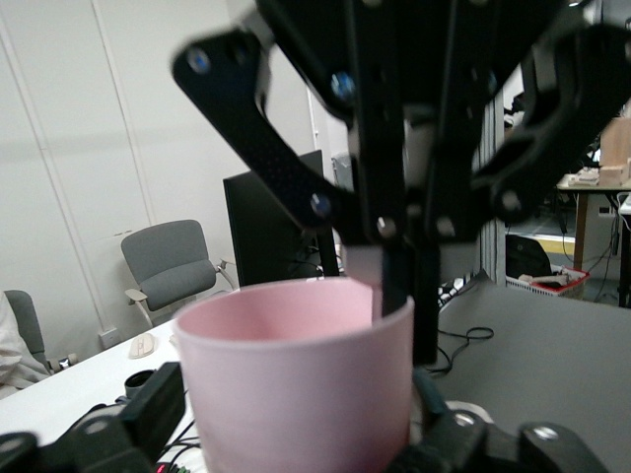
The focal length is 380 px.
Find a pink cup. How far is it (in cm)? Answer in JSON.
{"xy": [299, 383], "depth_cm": 9.7}
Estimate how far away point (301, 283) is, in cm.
16.6
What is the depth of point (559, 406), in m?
0.663
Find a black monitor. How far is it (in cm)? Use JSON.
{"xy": [274, 250], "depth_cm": 85.0}
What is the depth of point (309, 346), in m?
0.095
